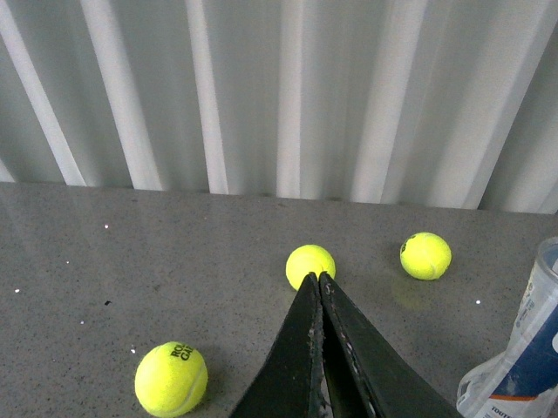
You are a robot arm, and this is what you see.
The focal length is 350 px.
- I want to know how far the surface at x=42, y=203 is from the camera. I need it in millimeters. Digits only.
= 640
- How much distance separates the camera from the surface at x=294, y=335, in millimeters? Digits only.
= 72
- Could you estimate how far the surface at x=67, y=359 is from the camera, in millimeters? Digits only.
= 386
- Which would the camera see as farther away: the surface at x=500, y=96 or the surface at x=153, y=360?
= surface at x=500, y=96
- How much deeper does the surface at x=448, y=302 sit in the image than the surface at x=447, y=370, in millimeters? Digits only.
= 85
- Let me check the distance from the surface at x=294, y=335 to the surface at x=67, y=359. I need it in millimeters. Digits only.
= 418
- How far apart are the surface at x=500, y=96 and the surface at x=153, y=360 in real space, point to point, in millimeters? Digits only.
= 605
